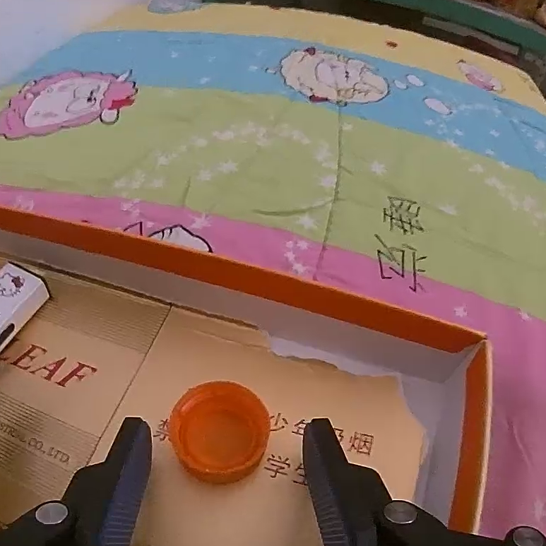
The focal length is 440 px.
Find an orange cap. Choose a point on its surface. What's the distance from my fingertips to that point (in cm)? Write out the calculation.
Where the fingertips would meet: at (233, 436), depth ≈ 12.9 cm
Orange cap: at (220, 424), depth ≈ 13.5 cm
Forward = object depth - fingertip depth = 13.5 - 12.9 = 0.6 cm
Right of the fingertips ≈ -0.4 cm
Down from the fingertips ≈ -0.3 cm
Distance = √(forward² + right² + down²) = √(0.6² + (-0.4)² + (-0.3)²) = 0.8 cm
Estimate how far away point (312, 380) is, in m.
0.148
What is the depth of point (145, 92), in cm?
28.0
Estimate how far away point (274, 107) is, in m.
0.260
